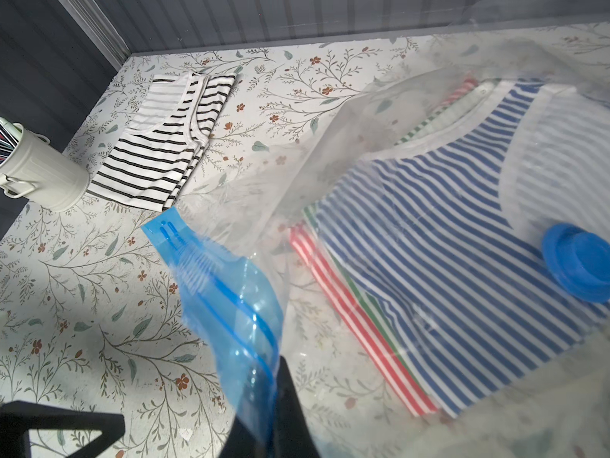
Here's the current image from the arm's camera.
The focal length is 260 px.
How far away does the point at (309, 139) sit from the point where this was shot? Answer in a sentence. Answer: From the lens, the point at (309, 139) is about 37.5cm away.
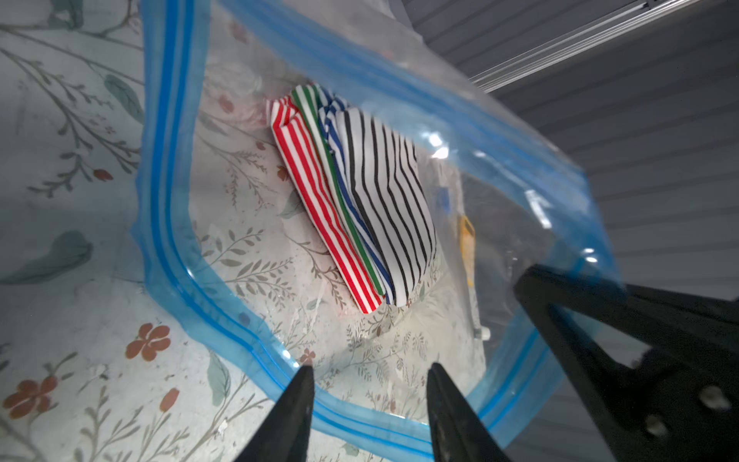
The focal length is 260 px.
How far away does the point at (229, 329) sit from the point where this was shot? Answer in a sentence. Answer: From the lens, the point at (229, 329) is about 15.8cm away.
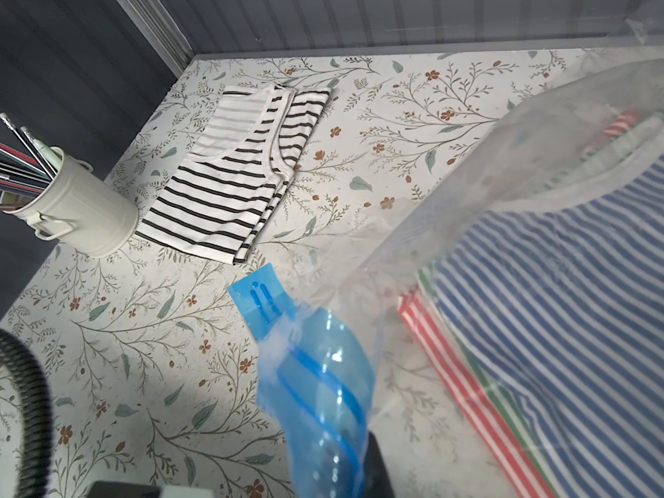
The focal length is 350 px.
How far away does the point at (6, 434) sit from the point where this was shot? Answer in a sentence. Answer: From the lens, the point at (6, 434) is about 43.7cm away.
